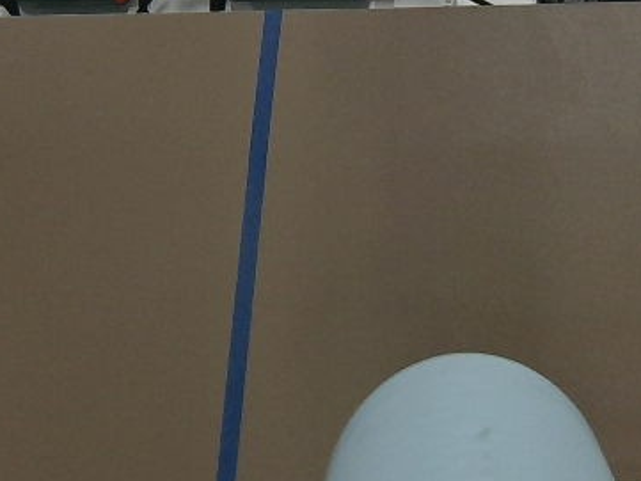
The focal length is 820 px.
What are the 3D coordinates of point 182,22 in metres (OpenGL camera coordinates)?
(-0.076, 0.121, -0.457)

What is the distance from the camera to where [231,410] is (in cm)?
42.1

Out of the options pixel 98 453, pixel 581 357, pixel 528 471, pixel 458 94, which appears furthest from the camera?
pixel 98 453

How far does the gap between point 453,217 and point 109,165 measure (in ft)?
0.623

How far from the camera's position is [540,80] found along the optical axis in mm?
398

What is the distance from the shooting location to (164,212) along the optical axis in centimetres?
44.5

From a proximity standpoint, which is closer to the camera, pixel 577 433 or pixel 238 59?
pixel 577 433

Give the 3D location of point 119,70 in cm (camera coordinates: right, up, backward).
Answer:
(-11.1, 9.5, -46.3)

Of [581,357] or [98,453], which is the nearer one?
[581,357]

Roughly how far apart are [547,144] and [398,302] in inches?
4.22

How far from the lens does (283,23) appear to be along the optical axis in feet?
1.444

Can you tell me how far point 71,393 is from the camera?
0.446 metres

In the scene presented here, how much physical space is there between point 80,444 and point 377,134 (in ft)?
0.713

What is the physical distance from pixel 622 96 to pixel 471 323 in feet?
0.439

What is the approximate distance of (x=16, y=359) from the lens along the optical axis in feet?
1.498

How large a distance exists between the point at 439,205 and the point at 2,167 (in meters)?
0.245

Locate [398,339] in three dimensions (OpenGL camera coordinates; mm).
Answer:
(38, -48, -403)

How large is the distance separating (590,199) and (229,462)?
217 millimetres

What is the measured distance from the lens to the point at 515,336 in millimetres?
387

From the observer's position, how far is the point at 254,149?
436 mm

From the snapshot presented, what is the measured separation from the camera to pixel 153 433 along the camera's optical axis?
431mm

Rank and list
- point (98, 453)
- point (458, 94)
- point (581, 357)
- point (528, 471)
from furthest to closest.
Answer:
point (98, 453), point (458, 94), point (581, 357), point (528, 471)

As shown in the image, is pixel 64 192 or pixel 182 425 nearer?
pixel 182 425
